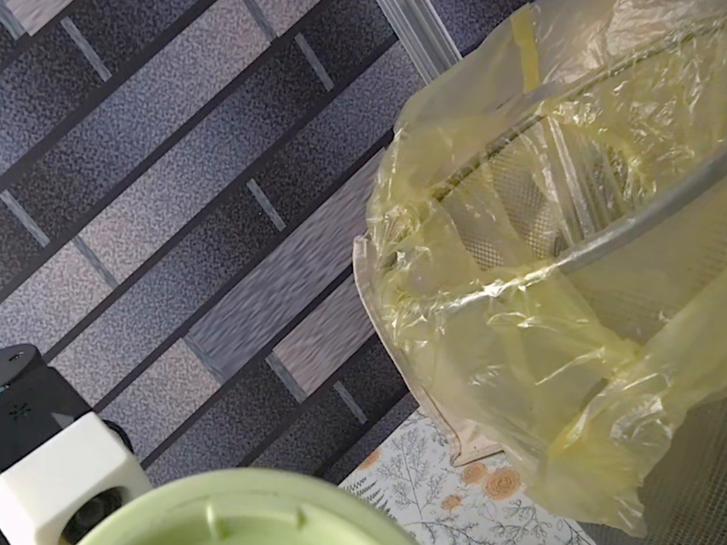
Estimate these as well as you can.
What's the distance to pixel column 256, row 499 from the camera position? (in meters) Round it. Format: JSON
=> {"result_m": 0.08}
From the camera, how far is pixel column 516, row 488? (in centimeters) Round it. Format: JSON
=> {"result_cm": 57}
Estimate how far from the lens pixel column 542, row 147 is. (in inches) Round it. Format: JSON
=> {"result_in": 19}
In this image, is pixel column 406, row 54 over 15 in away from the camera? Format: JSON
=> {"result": true}
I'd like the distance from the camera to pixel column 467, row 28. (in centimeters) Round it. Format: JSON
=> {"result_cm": 77}
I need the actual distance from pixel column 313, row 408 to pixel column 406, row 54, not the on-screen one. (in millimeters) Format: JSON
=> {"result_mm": 445}
